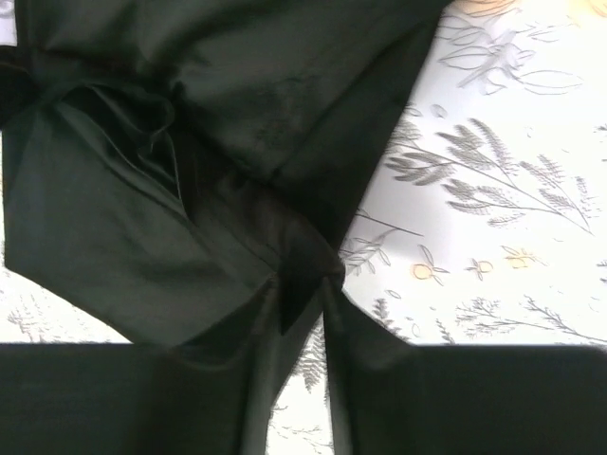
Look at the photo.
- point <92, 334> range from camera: 0.30 m
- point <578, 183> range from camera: 0.14 m
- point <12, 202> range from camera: 0.24 m
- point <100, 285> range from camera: 0.23 m
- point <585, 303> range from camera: 0.15 m
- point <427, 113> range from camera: 0.15 m
